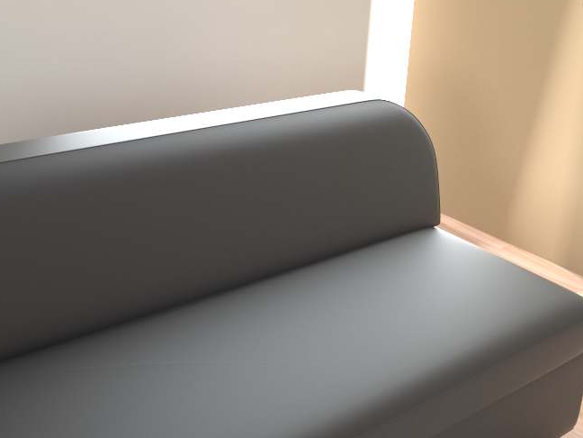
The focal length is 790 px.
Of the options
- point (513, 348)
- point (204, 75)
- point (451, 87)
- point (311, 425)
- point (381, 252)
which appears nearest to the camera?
point (311, 425)

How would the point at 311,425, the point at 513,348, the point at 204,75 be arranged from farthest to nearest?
the point at 204,75, the point at 513,348, the point at 311,425

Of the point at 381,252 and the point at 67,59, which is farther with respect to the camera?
the point at 67,59

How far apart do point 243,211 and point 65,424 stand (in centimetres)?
75

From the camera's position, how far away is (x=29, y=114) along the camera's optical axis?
2.71m

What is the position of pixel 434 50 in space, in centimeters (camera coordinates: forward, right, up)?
(373, 68, 80)

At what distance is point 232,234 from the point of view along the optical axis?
83.3 inches

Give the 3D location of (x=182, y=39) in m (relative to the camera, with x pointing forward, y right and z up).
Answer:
(3.00, -0.42, 0.69)

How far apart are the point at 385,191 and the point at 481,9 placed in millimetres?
1429

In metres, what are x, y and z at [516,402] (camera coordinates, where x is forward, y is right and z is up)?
(2.13, 0.56, -0.45)

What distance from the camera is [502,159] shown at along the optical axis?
3.59 m

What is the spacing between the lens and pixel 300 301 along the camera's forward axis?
2.09m

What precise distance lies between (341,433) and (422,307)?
53 centimetres

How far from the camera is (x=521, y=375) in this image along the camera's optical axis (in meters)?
2.04

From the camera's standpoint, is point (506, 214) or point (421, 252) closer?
point (421, 252)

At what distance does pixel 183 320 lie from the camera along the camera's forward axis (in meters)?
1.96

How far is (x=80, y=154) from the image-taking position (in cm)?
194

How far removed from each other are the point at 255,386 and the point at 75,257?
0.51m

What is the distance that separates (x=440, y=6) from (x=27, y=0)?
195 centimetres

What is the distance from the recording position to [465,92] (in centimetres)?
365

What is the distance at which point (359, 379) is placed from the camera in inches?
71.0

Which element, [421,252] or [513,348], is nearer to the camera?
[513,348]

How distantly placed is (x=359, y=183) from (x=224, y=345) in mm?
748
